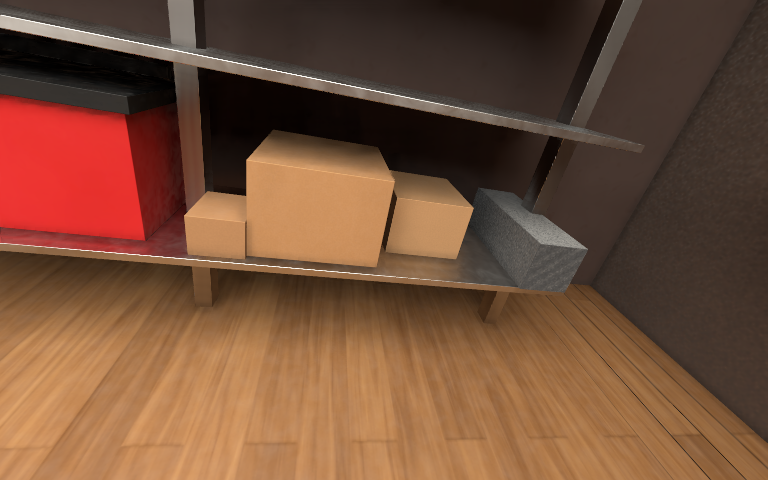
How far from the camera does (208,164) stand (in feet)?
3.42

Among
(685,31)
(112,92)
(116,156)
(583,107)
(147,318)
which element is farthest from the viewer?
(685,31)

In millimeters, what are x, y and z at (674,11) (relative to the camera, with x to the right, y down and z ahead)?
(1183, -930, 1333)

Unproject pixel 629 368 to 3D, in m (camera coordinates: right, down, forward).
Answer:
(1.054, 0.552, 1.405)

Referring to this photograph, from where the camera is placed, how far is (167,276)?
135.9 cm

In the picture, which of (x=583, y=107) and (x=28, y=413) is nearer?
(x=28, y=413)

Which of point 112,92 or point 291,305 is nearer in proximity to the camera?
point 112,92

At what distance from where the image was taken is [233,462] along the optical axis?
81.1 centimetres

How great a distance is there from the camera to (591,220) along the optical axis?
178.0cm

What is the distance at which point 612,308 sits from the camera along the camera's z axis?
182.4 centimetres

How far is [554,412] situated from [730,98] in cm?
153.0

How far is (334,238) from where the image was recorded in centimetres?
94.4

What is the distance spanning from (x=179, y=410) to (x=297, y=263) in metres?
0.51

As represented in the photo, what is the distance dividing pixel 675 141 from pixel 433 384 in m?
1.67

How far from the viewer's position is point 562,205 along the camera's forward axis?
1.71 meters

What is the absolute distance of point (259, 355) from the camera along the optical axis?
3.618 ft

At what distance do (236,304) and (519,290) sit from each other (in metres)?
1.06

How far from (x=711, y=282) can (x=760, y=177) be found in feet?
1.48

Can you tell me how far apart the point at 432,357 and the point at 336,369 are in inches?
14.57

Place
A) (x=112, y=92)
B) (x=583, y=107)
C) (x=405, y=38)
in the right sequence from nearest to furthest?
(x=112, y=92) → (x=583, y=107) → (x=405, y=38)

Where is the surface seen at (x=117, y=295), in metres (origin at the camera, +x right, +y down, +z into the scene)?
(-0.990, 0.206, 1.216)

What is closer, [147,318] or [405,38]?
[147,318]

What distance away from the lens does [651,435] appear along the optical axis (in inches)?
44.14
